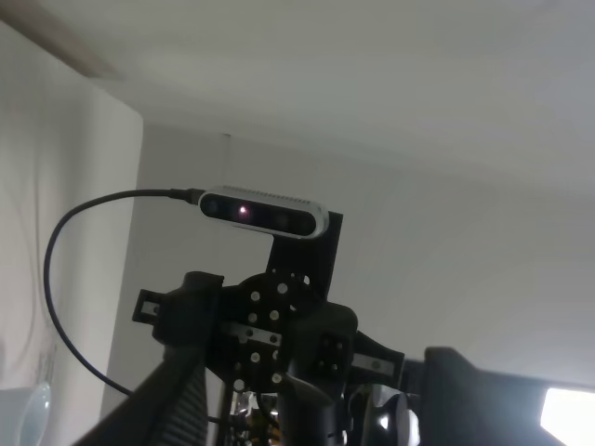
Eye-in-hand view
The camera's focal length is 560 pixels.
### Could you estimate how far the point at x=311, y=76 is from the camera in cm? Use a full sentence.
Relative to the camera, the point at x=311, y=76 sits at a depth of 48.1cm.

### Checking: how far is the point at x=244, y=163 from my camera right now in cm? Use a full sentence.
The distance from the camera to the point at x=244, y=163 is 83.8cm.

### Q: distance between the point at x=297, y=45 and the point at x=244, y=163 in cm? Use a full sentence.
The straight-line distance between the point at x=297, y=45 and the point at x=244, y=163 is 42.3cm.

